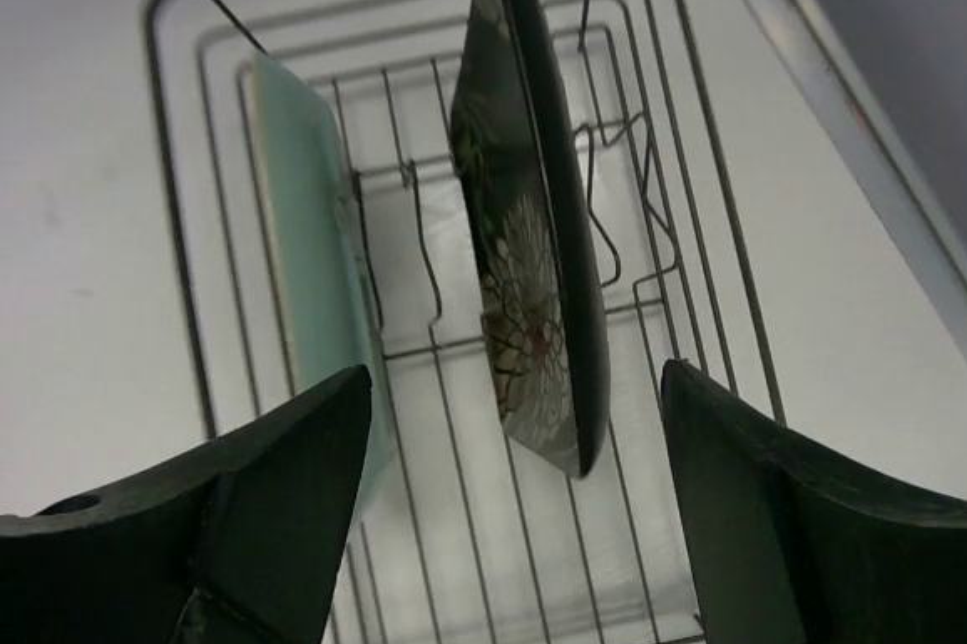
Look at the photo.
Query: Along the line the hand is pointing, how far ahead of the fingertips does the mint-green plate seen at (318, 238) lie? (in centimeters)
Result: The mint-green plate seen at (318, 238) is 11.3cm ahead.
Query: Looking at the image, how far left or right of the fingertips is the mint-green plate seen at (318, 238)? (in centimeters)
Result: It's 8.6cm left.
